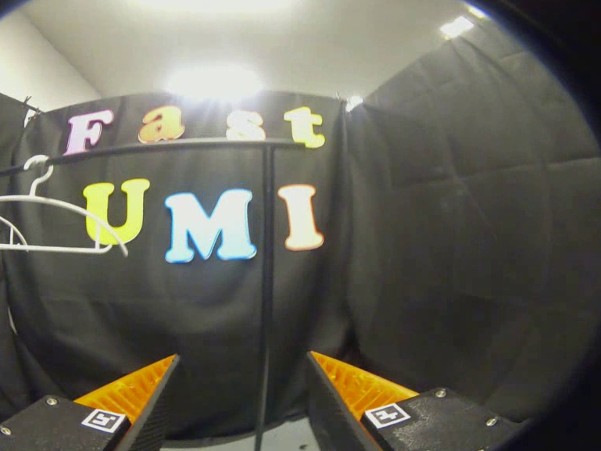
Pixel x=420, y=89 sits 31.4 inches from the camera.
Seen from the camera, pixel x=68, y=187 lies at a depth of 32.4 inches.
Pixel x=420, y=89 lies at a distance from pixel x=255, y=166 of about 34.0 inches.
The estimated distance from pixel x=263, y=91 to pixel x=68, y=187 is 47.4 inches.
